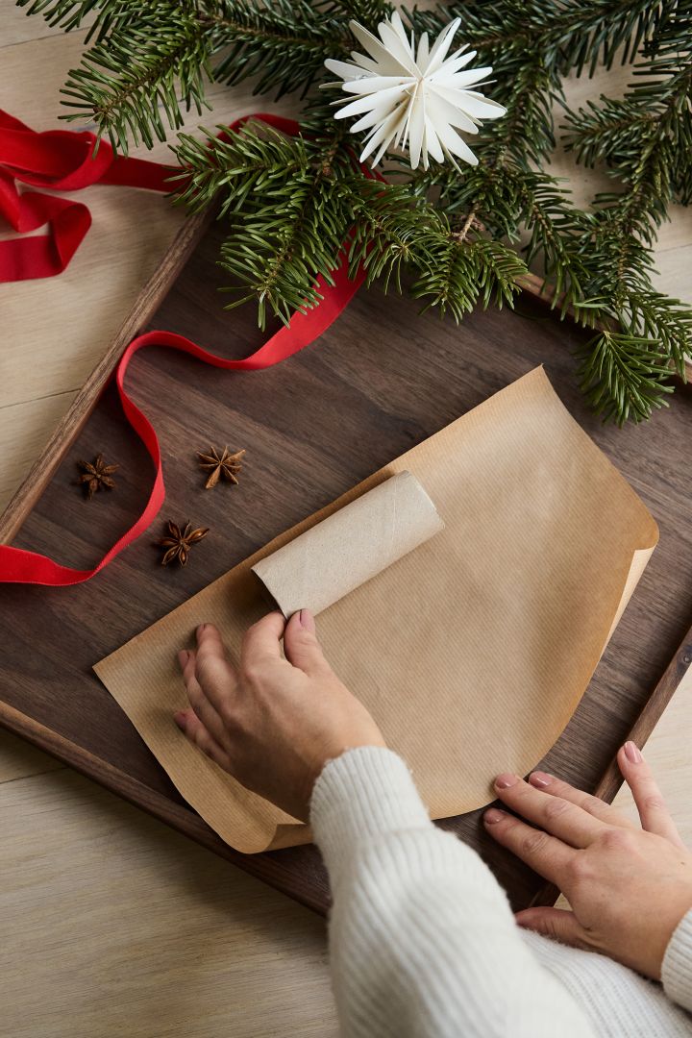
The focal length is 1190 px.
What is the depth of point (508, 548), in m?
0.73
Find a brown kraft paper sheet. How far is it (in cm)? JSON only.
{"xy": [434, 617], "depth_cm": 72.0}
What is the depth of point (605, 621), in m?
0.72
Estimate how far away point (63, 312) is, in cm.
77.9
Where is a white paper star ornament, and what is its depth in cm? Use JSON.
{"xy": [412, 94], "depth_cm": 66.4}
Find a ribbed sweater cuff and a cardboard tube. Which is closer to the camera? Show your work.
Ribbed sweater cuff: at (362, 803), depth ≈ 57.8 cm
Cardboard tube: at (350, 546), depth ≈ 69.4 cm
Comparison: 57.8 < 69.4
Closer: ribbed sweater cuff
